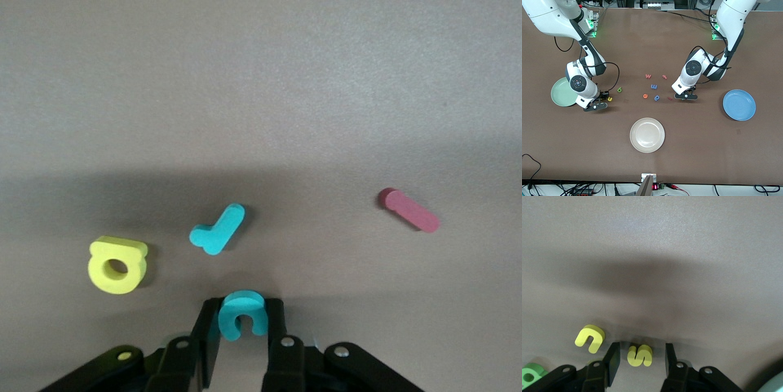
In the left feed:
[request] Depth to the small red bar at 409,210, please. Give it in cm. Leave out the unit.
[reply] 14
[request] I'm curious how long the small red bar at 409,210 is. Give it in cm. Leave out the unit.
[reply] 3
